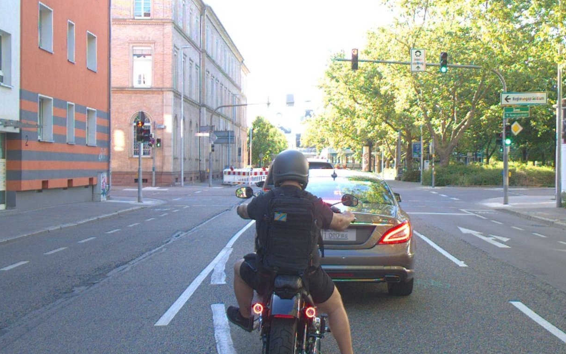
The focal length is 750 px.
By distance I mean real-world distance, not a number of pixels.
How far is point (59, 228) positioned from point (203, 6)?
43.6 m

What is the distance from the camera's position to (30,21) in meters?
22.8

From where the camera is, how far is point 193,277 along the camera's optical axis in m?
10.4

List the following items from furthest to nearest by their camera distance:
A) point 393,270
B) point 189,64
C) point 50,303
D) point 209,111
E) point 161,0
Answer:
1. point 209,111
2. point 189,64
3. point 161,0
4. point 50,303
5. point 393,270

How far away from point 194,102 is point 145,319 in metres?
50.3

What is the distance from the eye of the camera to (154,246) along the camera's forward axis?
48.1 feet

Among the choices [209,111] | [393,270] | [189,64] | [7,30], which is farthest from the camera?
[209,111]

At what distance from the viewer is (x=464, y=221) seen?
20.8 m

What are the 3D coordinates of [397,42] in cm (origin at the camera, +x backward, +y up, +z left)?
(-5198, 900, -802)

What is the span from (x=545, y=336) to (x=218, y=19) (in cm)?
6106

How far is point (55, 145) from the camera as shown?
82.3 ft

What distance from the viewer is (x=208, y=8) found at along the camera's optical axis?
60686 millimetres

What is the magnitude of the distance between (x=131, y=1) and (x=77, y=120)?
23.0 meters

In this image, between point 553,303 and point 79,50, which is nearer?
point 553,303

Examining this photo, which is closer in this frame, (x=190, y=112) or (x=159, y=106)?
(x=159, y=106)

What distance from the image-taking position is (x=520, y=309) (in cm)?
802

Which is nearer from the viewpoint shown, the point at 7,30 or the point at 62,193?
the point at 7,30

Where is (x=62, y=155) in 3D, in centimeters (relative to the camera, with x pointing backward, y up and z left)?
(-2576, 70, 742)

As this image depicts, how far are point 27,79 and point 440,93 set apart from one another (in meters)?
34.5

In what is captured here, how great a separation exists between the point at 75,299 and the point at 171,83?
40.5 meters

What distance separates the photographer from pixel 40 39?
2443 cm

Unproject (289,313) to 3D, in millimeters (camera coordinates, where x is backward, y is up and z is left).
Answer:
(-4559, -788, -38)

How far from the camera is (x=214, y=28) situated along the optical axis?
6732 centimetres
